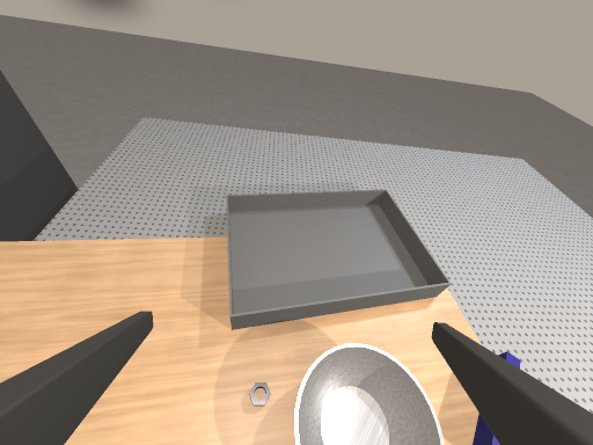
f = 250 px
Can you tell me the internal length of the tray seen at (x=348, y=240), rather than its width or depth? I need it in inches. 9.6
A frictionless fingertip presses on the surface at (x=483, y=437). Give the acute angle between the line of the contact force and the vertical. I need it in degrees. 90
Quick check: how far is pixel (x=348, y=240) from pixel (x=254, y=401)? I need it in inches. 8.6
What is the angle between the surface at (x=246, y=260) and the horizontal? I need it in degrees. 0
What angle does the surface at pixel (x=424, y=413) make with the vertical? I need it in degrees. 20
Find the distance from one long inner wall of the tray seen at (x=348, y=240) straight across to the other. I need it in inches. 6.5
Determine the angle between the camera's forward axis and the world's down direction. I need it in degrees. 44
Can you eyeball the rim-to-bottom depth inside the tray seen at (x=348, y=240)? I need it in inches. 1.2
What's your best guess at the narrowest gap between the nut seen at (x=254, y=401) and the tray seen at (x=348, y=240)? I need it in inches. 2.0
